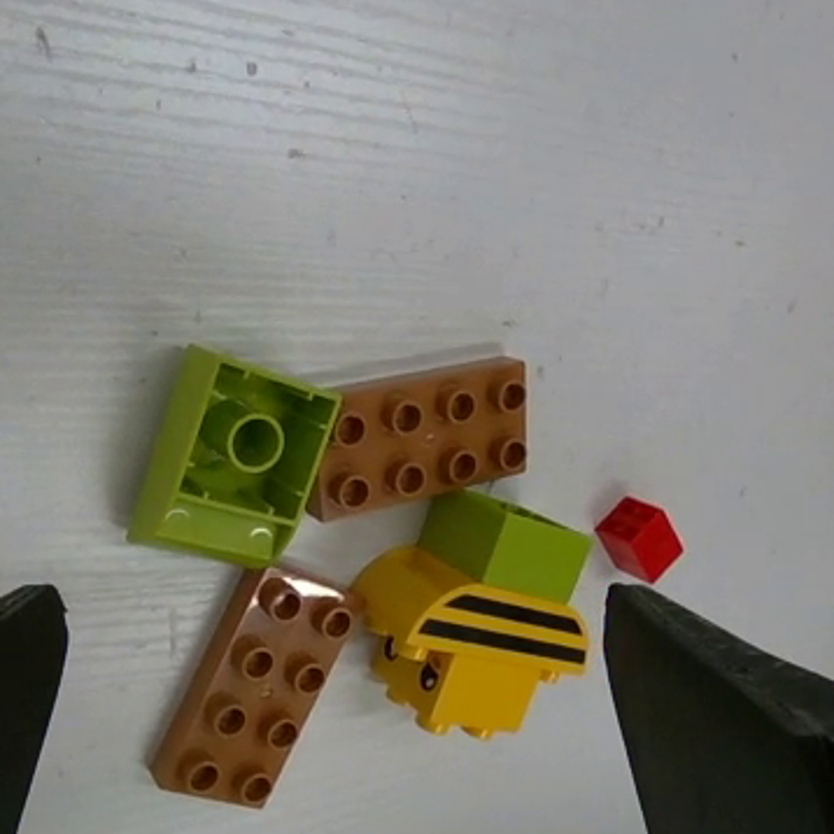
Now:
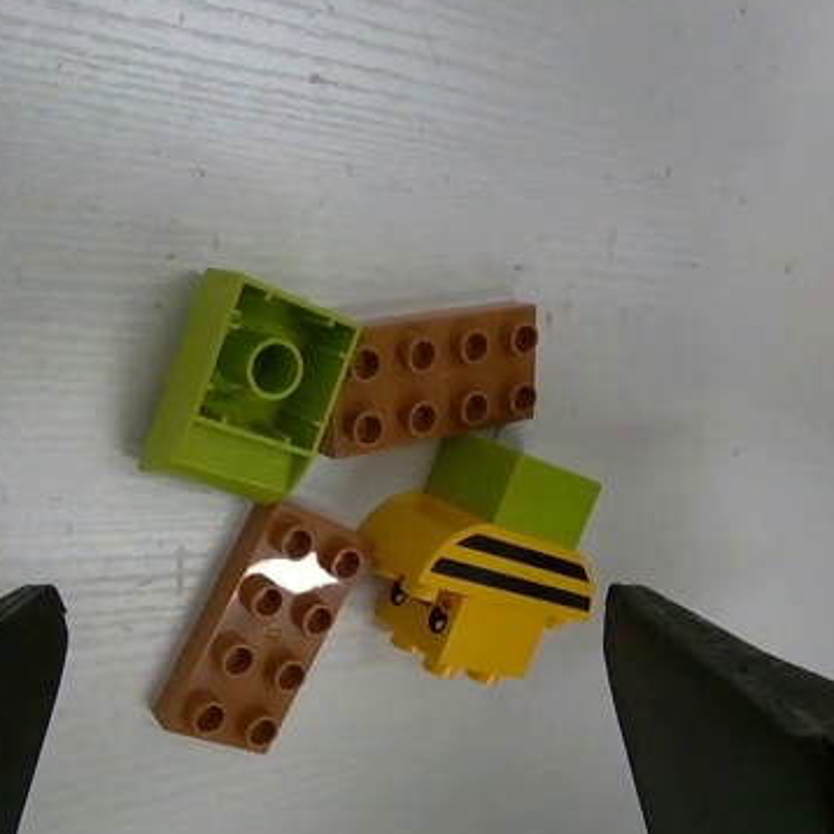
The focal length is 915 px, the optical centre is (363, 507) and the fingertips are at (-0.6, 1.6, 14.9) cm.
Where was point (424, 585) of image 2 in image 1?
[413, 646]
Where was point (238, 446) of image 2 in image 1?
[221, 518]
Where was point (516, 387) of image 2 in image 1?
[505, 444]
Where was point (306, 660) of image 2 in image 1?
[299, 718]
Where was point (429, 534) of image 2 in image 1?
[419, 593]
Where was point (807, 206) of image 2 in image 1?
[809, 243]
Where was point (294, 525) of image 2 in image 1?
[283, 588]
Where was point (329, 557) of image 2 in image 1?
[319, 618]
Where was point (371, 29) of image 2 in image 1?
[348, 102]
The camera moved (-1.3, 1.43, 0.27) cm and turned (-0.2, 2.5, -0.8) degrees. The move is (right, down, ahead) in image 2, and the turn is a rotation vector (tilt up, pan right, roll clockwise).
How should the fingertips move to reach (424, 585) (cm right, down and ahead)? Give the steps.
Same point in image 1: (413, 646)
Lens distortion: small
Corrected for the turn = (413, 646) rotated by (0.2, -2.5, 0.8) degrees = (371, 643)
Shift in y = 643 - 585 = 58 px
Pixels from centre = 643 - 507 = 136 px
Depth = (focal length × move down - pixels from centre × move ahead) / shift = (915 × 1.43 - 136 × 0.27) / 58 = (1308.45 - 36.72) / 58 = 1271.73 / 58 = 21.9 cm
Right of the camera = (x - centre x) × depth / focal length = (424 - 363) × 21.9 / 915 = 1.5 cm
Down from the camera = (y - centre y) × depth / focal length = (585 - 507) × 21.9 / 915 = 1.9 cm
Offset = (right, down, depth) - fingertips = (1.5, 1.9, 21.9) - (-0.6, 1.6, 14.9) = (2.1, 0.3, 7.0) cm
Is that point where the fingertips would close? no
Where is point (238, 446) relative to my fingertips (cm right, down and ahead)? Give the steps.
Same point in image 1: (221, 518)
Lens distortion: small
Corrected for the turn = (221, 518) rotated by (0.2, -2.5, 0.8) degrees = (180, 513)
Shift in y = 513 - 446 = 67 px
Pixels from centre = 513 - 507 = 6 px
Depth = (focal length × move down - pixels from centre × move ahead) / shift = (915 × 1.43 - 6 × 0.27) / 67 = (1308.45 - 1.62) / 67 = 1306.83 / 67 = 19.5 cm
Right of the camera = (x - centre x) × depth / focal length = (238 - 363) × 19.5 / 915 = -2.7 cm
Down from the camera = (y - centre y) × depth / focal length = (446 - 507) × 19.5 / 915 = -1.3 cm
Offset = (right, down, depth) - fingertips = (-2.7, -1.3, 19.5) - (-0.6, 1.6, 14.9) = (-2.1, -2.9, 4.6) cm
Is that point where the fingertips would close? no
